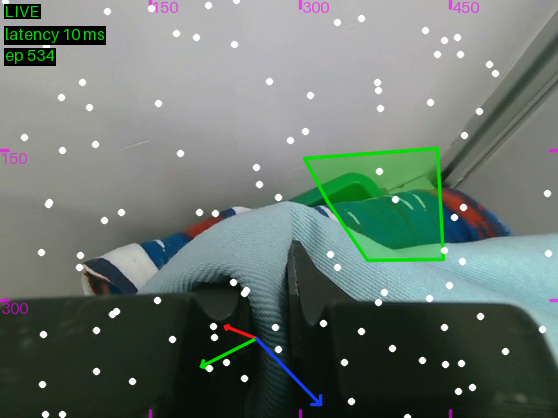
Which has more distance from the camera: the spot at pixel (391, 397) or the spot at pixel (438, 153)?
spot at pixel (438, 153)
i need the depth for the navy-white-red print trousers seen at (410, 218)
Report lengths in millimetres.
212
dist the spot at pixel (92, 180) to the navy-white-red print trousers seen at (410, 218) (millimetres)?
181
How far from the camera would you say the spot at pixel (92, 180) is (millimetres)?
171
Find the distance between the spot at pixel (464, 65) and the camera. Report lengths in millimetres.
243
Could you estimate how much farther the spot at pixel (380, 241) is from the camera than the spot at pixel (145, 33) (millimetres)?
75
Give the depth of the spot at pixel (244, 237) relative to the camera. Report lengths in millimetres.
109
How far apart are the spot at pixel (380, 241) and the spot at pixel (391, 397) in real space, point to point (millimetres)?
176
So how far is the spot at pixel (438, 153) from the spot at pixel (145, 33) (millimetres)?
328
